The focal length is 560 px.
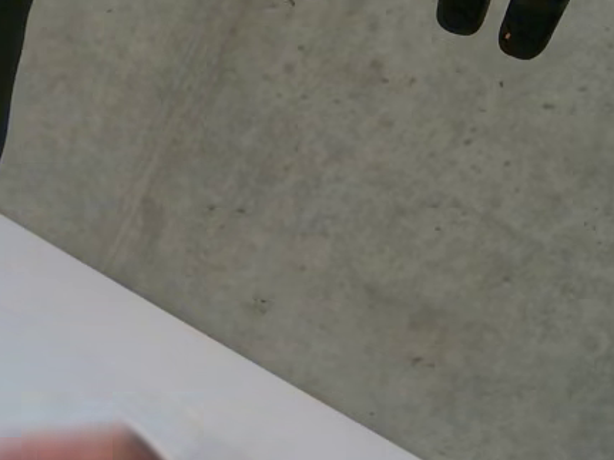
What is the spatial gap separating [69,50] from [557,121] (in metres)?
0.614

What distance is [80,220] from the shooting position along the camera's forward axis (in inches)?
29.46

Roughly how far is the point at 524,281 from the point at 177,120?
46.6 cm

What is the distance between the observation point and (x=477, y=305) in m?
0.683

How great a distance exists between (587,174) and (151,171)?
52.6cm

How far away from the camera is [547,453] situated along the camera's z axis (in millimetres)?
699

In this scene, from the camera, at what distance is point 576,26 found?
2.016 feet

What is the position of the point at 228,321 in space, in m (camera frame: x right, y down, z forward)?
(-0.102, 0.117, 0.737)

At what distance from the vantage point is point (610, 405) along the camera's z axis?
677 mm

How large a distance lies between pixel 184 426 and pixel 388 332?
10.41 inches

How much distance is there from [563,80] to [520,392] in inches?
14.50

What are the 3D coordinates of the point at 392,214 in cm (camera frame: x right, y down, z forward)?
(10.2, -2.0, 68.2)

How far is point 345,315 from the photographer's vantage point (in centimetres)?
71.1

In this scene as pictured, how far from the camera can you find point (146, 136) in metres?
0.715

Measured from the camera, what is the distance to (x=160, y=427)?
0.574 meters

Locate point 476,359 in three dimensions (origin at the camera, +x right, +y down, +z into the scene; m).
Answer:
(0.203, 0.154, 0.694)

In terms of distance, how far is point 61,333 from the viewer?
618 millimetres

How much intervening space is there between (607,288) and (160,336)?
0.528 meters
